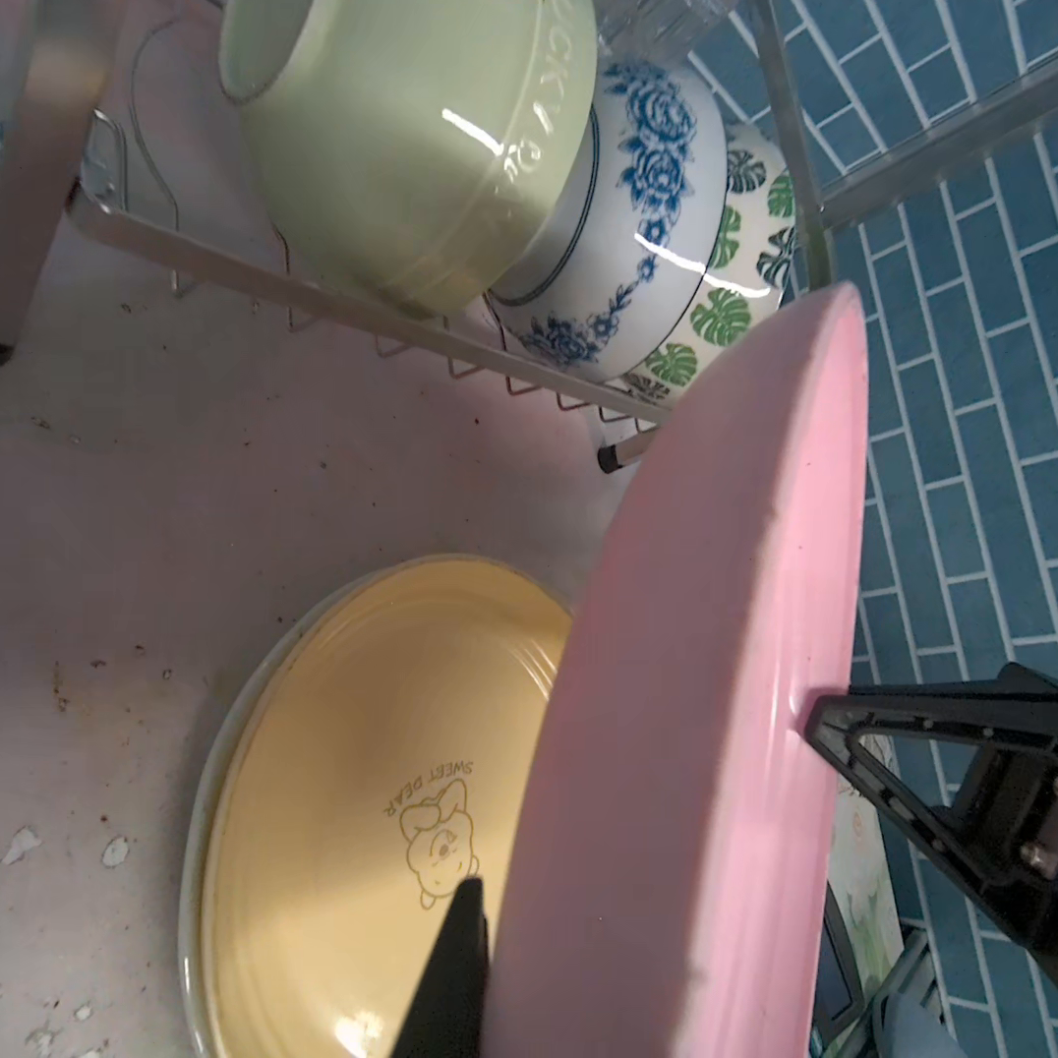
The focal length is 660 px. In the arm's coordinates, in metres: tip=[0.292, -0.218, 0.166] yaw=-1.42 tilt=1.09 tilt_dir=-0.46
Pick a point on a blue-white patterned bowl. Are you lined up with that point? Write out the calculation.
Blue-white patterned bowl: pixel (590, 302)
Spot straight below the gripper: (118, 847)
Error right in the image: about 0.087 m
Error up in the image: about 0.170 m
Image right, in the arm's axes = (cos(yaw), sin(yaw)) = (cos(-1.42), sin(-1.42)) = (0.150, -0.989)
Image up, in the arm's axes = (-sin(yaw), cos(yaw)) = (0.989, 0.150)
Move = error right * image right + error up * image up = 0.087 * (0.150, -0.989) + 0.170 * (0.989, 0.150) = (0.181, -0.061) m
New position = tip + move = (0.292, -0.218) + (0.181, -0.061) = (0.473, -0.279) m
Length of the move = sqrt(0.181^2 + (-0.061)^2) = 0.191 m
Lined up (within 0.02 m)? 0.191 >= 0.02, so no
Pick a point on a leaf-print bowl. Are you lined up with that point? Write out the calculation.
Leaf-print bowl: pixel (747, 268)
Spot straight below the gripper: (118, 847)
Error right in the image: about 0.150 m
Error up in the image: about 0.201 m
Image right, in the arm's axes = (cos(yaw), sin(yaw)) = (cos(-1.42), sin(-1.42)) = (0.150, -0.989)
Image up, in the arm's axes = (-sin(yaw), cos(yaw)) = (0.989, 0.150)
Move = error right * image right + error up * image up = 0.150 * (0.150, -0.989) + 0.201 * (0.989, 0.150) = (0.221, -0.118) m
New position = tip + move = (0.292, -0.218) + (0.221, -0.118) = (0.513, -0.336) m
Length of the move = sqrt(0.221^2 + (-0.118)^2) = 0.251 m
Lined up (within 0.02 m)? 0.251 >= 0.02, so no
